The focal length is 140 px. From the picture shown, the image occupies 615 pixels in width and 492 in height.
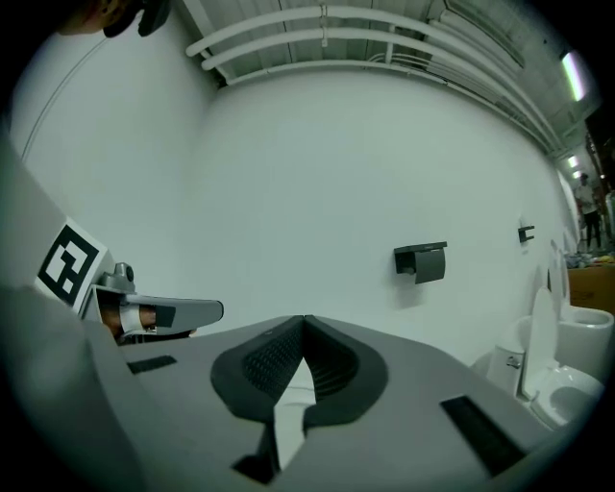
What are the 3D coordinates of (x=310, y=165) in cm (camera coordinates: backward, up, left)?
(-61.0, 35.4, -1.5)

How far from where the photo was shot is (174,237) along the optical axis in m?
0.610

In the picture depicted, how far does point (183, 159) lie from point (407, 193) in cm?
124.5

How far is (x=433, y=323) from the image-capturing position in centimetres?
46.2

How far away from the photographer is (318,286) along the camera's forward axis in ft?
1.752

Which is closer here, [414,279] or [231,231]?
[414,279]

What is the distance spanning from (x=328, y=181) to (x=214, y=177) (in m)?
0.592

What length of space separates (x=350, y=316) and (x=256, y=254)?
446mm

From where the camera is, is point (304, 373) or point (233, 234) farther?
point (233, 234)

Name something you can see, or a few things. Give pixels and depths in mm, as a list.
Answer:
- dark paper holder (421, 262): 412 mm

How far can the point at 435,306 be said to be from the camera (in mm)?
473

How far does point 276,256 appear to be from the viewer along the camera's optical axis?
56.5 cm

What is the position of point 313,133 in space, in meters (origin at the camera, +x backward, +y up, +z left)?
(-0.638, 0.569, -0.031)

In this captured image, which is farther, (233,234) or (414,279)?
(233,234)

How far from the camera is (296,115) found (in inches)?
26.39

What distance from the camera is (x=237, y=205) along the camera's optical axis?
615mm

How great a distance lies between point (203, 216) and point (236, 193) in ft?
0.701

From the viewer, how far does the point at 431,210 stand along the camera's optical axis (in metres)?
0.532
